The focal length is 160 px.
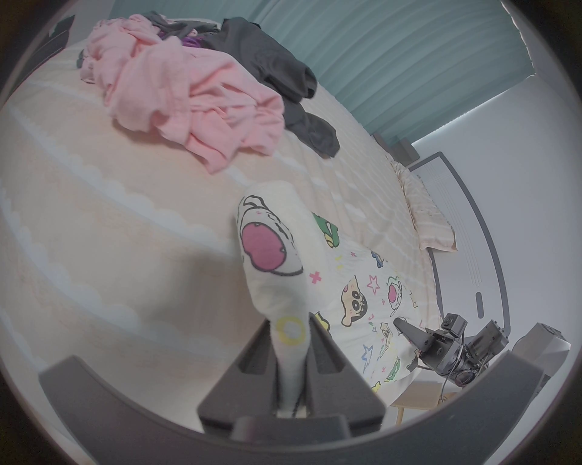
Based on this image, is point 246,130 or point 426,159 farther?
point 426,159

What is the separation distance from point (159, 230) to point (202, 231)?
0.108 ft

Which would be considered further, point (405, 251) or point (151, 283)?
point (405, 251)

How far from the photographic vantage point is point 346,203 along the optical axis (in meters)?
0.277

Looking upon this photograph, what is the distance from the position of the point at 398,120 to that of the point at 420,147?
1.147ft

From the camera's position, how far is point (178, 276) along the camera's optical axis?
0.308 feet

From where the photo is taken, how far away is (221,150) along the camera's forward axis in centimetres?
13.2

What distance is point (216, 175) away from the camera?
141 mm

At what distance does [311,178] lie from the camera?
23.7 cm

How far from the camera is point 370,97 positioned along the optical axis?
966mm

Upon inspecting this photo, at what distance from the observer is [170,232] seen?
3.93 inches

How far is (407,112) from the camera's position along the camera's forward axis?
3.328ft

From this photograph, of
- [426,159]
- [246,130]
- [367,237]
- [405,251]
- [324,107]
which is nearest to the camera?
[246,130]

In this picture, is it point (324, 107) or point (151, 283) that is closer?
point (151, 283)

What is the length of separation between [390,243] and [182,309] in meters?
0.432

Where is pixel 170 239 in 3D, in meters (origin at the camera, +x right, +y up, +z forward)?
(-0.088, -0.005, 0.099)

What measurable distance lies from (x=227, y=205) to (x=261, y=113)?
128 mm

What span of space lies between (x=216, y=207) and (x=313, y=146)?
22.5cm

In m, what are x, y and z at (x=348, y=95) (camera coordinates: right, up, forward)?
(0.472, 1.123, 0.991)

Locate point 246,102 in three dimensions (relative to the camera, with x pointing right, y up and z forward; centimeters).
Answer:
(-4.7, 13.8, 13.5)

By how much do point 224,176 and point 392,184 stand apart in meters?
0.821

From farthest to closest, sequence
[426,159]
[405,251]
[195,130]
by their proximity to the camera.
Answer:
[426,159] > [405,251] > [195,130]

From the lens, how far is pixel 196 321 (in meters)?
0.090
